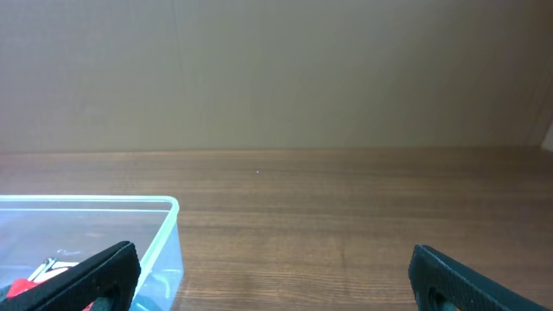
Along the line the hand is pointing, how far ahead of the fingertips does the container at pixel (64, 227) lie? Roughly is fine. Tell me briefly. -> Approximately 18 cm.
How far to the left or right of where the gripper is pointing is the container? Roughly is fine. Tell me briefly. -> Close to 24 cm left.
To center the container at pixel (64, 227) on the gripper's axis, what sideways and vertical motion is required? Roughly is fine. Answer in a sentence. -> Move the gripper 24 cm left and 14 cm down.
